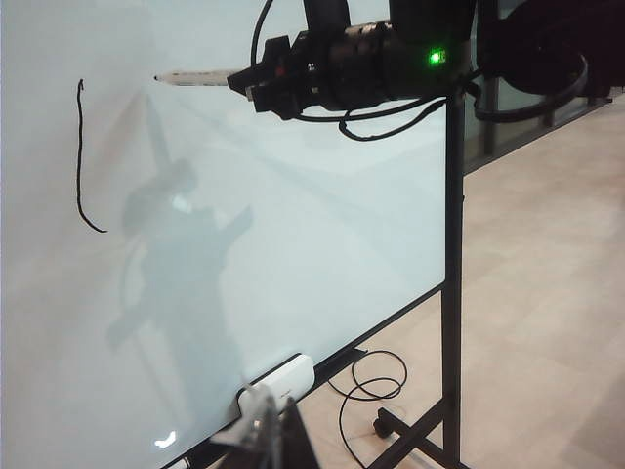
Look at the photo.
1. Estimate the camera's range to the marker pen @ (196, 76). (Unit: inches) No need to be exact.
Around 17 in.
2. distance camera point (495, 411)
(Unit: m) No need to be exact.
Around 1.45 m.
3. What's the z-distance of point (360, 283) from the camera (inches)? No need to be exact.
Around 30 in.
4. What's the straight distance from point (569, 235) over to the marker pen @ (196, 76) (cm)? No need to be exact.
Around 251 cm.
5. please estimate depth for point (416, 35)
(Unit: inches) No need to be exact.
Around 11 in.
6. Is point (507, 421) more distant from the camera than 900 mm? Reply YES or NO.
YES.
